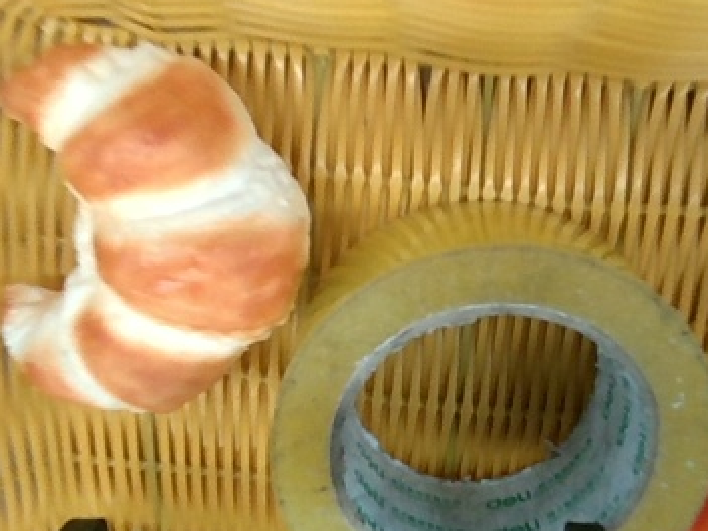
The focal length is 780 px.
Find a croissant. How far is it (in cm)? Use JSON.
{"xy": [192, 224], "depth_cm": 18.0}
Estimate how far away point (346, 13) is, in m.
0.193
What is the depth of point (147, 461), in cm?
25.4
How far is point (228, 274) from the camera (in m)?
0.184
